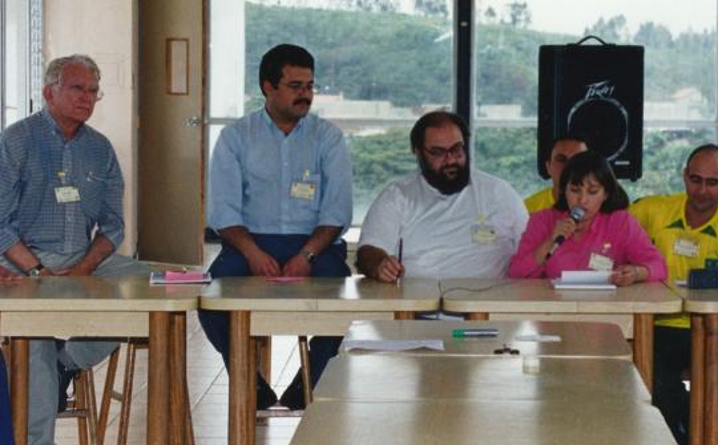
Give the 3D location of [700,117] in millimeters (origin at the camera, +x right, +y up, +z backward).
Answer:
(2977, 917, -14014)

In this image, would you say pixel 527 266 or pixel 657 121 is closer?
pixel 527 266

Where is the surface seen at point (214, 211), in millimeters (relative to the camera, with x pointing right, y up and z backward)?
(-566, 42, -6352)

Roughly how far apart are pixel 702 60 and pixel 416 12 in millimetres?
2535

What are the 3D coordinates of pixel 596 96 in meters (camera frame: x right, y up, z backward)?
(1.42, 0.75, -9.61)

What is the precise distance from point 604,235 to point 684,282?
33 centimetres

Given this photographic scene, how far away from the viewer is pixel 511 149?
14.1m

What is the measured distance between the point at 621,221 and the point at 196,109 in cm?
783

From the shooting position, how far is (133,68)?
1309cm

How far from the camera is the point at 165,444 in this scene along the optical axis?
545 centimetres

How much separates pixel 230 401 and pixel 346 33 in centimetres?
906

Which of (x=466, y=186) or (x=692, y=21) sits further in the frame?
(x=692, y=21)

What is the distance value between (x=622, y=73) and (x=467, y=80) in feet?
14.8

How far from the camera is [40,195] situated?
617cm

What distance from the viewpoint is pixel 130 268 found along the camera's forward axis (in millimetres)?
6428

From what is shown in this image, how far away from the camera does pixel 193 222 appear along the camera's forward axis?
13263mm

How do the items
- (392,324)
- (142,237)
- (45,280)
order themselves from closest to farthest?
(392,324)
(45,280)
(142,237)

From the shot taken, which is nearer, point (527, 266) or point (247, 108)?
point (527, 266)

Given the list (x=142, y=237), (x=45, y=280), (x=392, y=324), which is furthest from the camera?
(x=142, y=237)

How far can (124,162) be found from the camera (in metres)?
13.1

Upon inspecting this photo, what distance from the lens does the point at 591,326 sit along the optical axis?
15.2 feet

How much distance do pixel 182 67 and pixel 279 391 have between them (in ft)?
18.8

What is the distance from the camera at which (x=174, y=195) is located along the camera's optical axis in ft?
43.9
